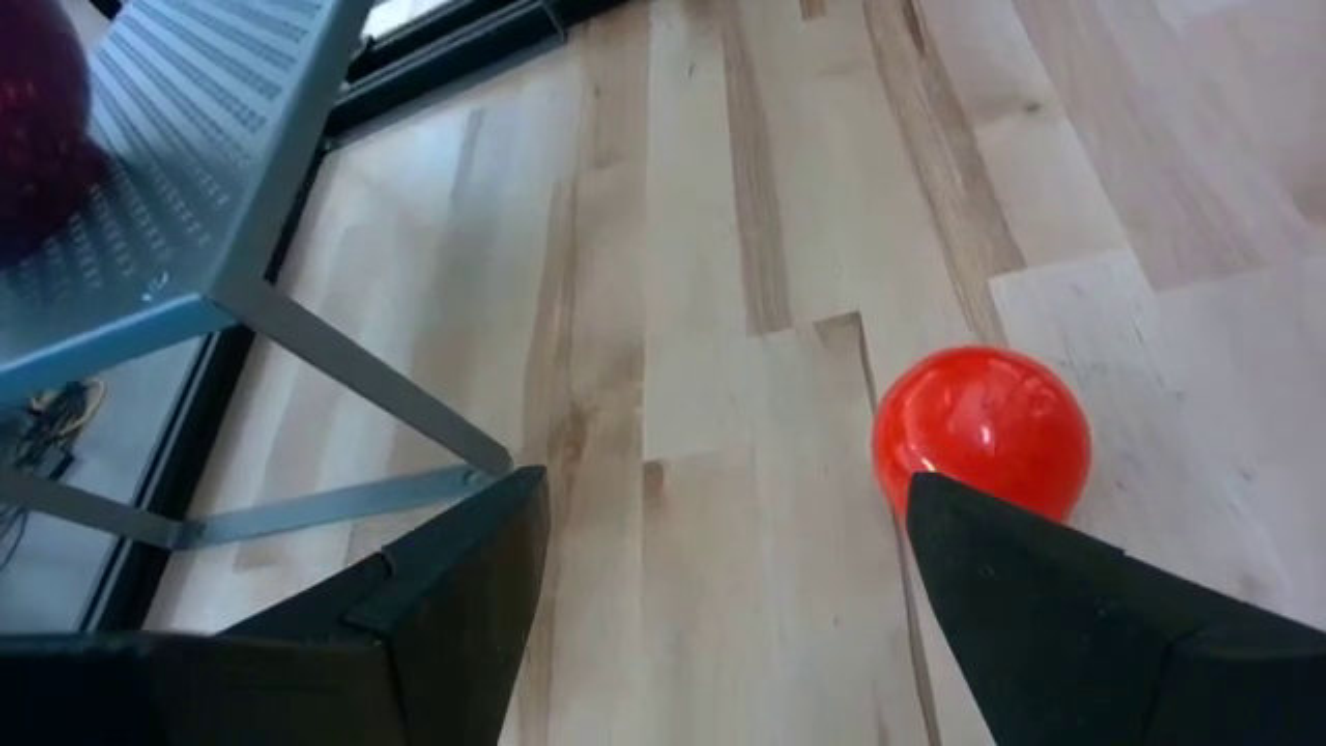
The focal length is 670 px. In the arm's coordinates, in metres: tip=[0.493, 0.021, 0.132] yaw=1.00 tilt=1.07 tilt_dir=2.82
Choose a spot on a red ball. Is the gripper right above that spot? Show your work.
Red ball: pixel (978, 434)
Where the gripper would land: (862, 666)
Error right in the image ≈ 0.044 m
Error up in the image ≈ 0.038 m
Image right, in the arm's axes = (cos(yaw), sin(yaw)) = (cos(1.00), sin(1.00)) = (0.540, 0.841)
Image up, in the arm's axes = (-sin(yaw), cos(yaw)) = (-0.841, 0.540)
Move = error right · image right + error up · image up = 0.044 · (0.540, 0.841) + 0.038 · (-0.841, 0.540) = (-0.008, 0.058) m
Target = tip + move = (0.493, 0.021) + (-0.008, 0.058) = (0.485, 0.079) m
Length of the move = √((-0.008)² + 0.058²) = 0.059 m
Lined up (within 0.02 m)? 0.059 ≥ 0.02, so no
